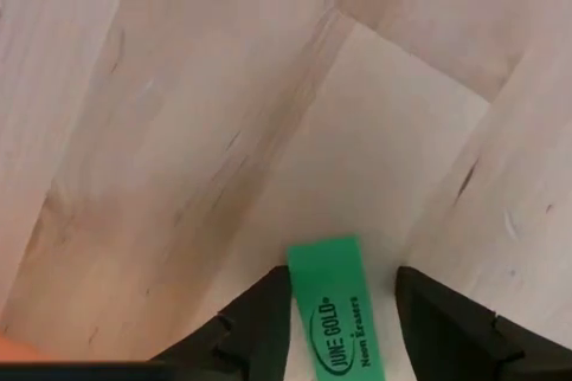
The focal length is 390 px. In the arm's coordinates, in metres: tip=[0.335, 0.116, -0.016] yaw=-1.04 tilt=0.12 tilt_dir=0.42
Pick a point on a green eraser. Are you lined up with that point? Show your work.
Green eraser: at (338, 316)
Where the gripper would land: (350, 280)
Gap right in the image ≈ -0.005 m
Gap up in the image ≈ -0.004 m
Image right, in the arm's axes = (cos(yaw), sin(yaw)) = (cos(-1.04), sin(-1.04)) = (0.506, -0.862)
Image up, in the arm's axes = (-sin(yaw), cos(yaw)) = (0.862, 0.506)
Move = gap right × image right + gap up × image up = -0.005 × (0.506, -0.862) + (-0.004) × (0.862, 0.506) = (-0.006, 0.002) m
New position = tip + move = (0.335, 0.116) + (-0.006, 0.002) = (0.329, 0.118) m
Length of the move = √((-0.006)² + 0.002²) = 0.006 m
Lined up (within 0.02 m)? 0.006 < 0.02, so yes
